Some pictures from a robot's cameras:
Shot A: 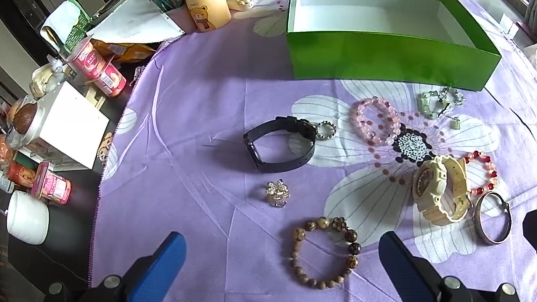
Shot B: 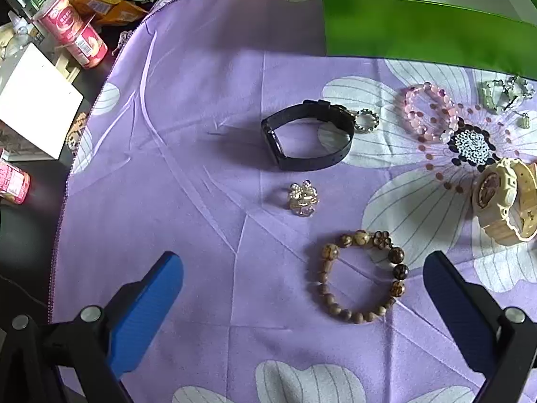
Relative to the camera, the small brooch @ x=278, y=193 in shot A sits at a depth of 21.5 cm.
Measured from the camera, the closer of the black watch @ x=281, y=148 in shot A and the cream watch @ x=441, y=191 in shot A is the cream watch.
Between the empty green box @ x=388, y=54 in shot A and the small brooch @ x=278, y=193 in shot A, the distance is 19.5 cm.
